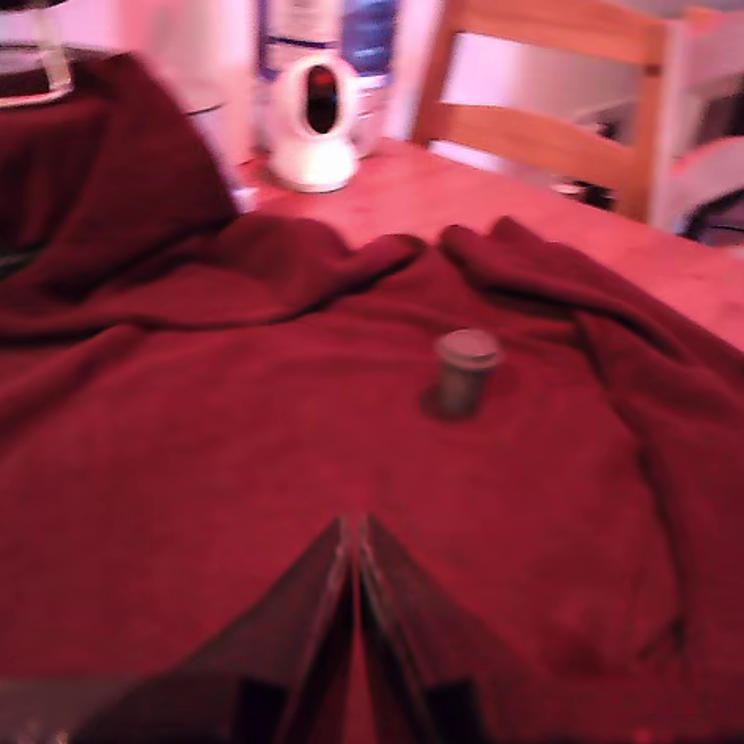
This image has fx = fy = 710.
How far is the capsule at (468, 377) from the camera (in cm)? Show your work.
Physical span: about 5.0 cm
Edges: (468, 329), (468, 416)
Apparent span = 416 - 329 = 87 px
Depth = focal length * physical span / apparent span = 710 * 5.0 / 87 = 40.8 cm
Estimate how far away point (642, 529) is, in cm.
34.1
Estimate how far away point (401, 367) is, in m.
0.45
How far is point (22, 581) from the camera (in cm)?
30.2
